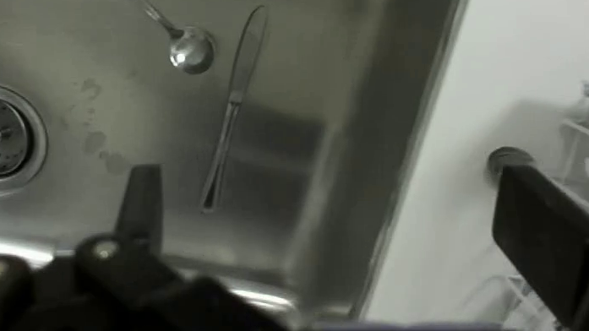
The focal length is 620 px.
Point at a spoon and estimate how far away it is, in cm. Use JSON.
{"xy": [188, 39], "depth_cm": 59.6}
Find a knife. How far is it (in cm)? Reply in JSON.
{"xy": [252, 37], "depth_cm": 59.7}
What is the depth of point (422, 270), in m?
0.51
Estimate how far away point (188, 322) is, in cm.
8.8
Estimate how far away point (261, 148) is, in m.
0.63
